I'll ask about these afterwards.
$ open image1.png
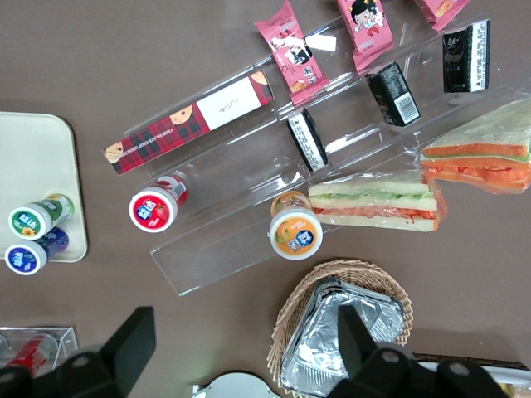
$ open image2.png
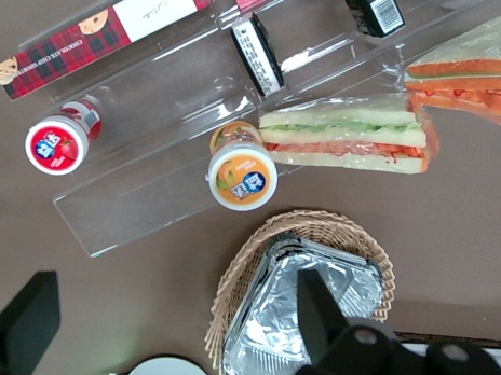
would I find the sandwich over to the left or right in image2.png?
right

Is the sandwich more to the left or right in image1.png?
right

